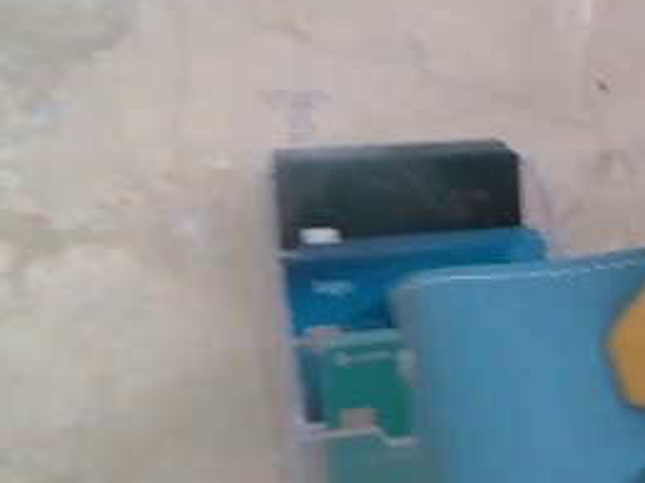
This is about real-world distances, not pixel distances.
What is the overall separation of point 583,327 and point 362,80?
13.65 inches

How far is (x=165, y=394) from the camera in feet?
1.180

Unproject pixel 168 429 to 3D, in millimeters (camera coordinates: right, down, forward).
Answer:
(-53, 66, 349)

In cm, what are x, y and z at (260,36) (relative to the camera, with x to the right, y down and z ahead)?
(-3.0, -10.5, 52.2)

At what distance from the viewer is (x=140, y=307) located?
388mm

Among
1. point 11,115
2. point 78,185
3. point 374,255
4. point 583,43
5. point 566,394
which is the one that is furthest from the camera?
point 583,43

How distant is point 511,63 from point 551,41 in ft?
0.121

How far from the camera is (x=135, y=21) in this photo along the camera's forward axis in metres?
0.525

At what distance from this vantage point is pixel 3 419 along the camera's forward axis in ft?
1.148

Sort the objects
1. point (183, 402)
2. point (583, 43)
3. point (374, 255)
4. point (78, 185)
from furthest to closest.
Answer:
point (583, 43) → point (78, 185) → point (183, 402) → point (374, 255)

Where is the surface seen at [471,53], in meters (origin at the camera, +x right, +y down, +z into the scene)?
(0.081, -0.101, 0.526)

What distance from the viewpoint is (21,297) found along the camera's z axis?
1.276 feet

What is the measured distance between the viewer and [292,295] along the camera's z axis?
1.064ft

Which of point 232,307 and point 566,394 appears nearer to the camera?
point 566,394

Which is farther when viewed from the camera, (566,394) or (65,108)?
(65,108)

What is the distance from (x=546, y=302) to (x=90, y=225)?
0.919 ft

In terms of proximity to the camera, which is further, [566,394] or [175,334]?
[175,334]

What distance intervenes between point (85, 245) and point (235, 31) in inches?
6.53

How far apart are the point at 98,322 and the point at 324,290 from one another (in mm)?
102

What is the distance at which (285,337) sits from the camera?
31.5cm

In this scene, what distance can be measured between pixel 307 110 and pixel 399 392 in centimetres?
20.1

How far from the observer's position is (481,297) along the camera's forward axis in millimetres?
174

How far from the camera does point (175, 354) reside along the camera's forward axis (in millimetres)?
373
